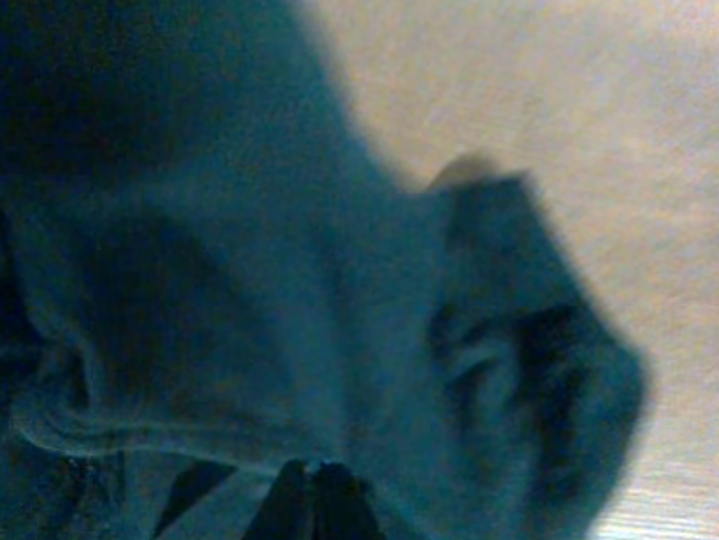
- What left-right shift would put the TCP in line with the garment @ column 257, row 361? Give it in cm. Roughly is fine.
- 2 cm left.
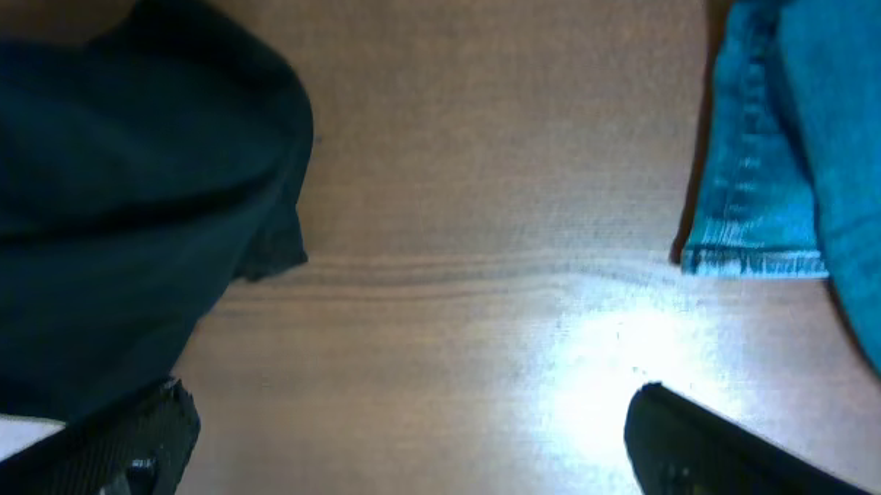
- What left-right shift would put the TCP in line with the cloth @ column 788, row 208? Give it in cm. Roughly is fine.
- 20 cm right.
